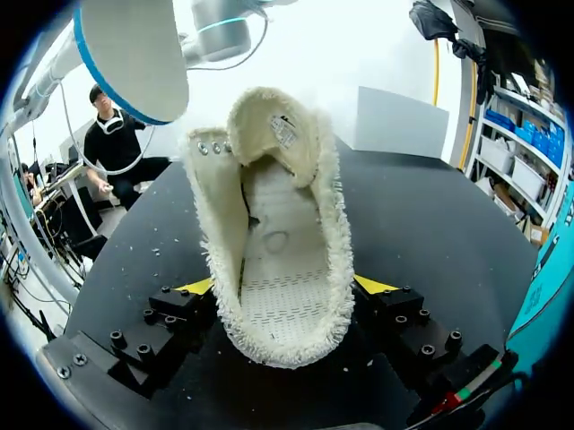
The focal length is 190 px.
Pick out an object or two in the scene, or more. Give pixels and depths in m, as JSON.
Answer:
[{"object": "shoe", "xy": [279, 260], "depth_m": 0.130}]

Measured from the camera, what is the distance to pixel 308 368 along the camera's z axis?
0.259 ft

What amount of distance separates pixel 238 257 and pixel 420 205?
22.8 cm

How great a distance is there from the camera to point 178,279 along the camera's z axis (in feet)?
0.413

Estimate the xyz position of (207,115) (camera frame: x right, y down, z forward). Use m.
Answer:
(-0.595, -0.727, 1.179)

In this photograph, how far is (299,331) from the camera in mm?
86

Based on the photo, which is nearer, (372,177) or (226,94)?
(372,177)

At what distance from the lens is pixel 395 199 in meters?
0.217

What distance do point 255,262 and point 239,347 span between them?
65mm

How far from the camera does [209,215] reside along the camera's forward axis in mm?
99

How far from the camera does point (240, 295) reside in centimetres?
10.8

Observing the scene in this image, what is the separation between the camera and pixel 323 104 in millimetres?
545

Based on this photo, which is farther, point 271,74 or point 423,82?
point 423,82

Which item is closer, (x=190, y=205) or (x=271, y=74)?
(x=190, y=205)

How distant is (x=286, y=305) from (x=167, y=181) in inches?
11.44

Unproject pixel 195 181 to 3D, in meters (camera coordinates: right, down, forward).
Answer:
(-0.054, -0.018, 0.099)

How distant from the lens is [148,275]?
12.6 centimetres

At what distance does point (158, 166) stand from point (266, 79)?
0.970 meters
